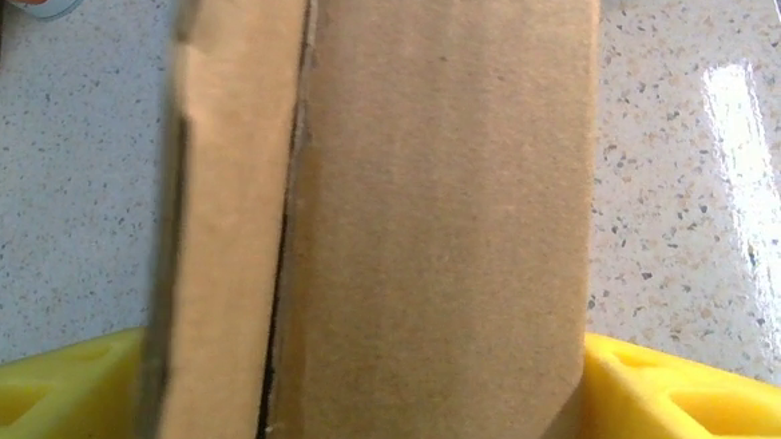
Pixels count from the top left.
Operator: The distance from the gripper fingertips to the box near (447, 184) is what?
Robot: 4.1 centimeters from the fingertips.
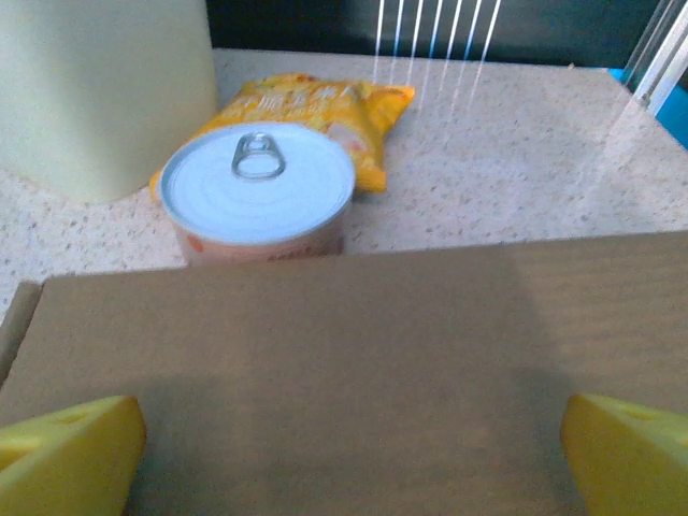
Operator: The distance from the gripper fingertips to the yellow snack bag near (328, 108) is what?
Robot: 19.8 centimeters from the fingertips.
